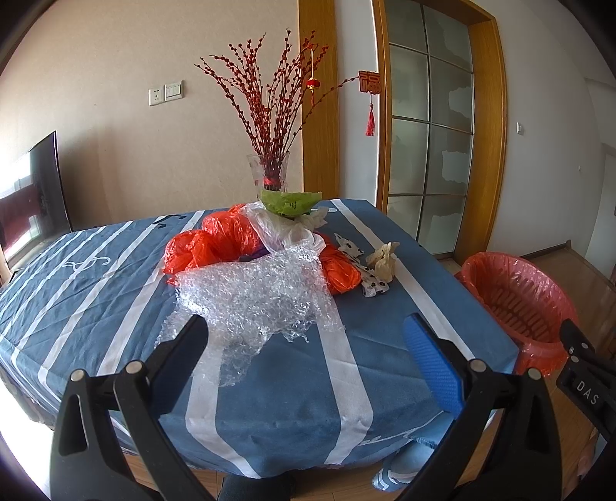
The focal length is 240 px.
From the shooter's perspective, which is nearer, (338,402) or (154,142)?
(338,402)

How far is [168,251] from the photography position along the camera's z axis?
0.321 meters

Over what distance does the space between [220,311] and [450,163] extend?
1734 mm

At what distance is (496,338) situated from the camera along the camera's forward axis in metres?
0.204

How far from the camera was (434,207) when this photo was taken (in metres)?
1.525

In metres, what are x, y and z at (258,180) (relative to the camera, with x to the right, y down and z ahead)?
(-0.145, -0.219, 0.688)

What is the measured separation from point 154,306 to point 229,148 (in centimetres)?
82.0

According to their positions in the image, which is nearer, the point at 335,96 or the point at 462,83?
the point at 335,96

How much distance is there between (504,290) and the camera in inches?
15.70

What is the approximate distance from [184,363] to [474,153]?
195.0 centimetres

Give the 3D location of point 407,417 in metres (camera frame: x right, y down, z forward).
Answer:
(0.089, 0.146, 0.157)

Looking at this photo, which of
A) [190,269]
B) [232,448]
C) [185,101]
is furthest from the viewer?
[185,101]

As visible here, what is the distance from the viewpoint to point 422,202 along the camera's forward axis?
1.489 metres

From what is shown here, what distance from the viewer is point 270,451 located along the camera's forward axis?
15.5cm

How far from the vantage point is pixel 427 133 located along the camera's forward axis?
125.2 centimetres

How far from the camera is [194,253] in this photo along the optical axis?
1.001 ft

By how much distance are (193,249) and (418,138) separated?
1.481m

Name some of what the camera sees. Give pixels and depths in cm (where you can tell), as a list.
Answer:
- green wrapper [291, 202]: 32.1 cm
- dark screen [42, 185]
- blue striped tablecloth [96, 293]
- white bag [281, 231]: 33.4 cm
- crumpled beige paper [383, 260]: 32.2 cm
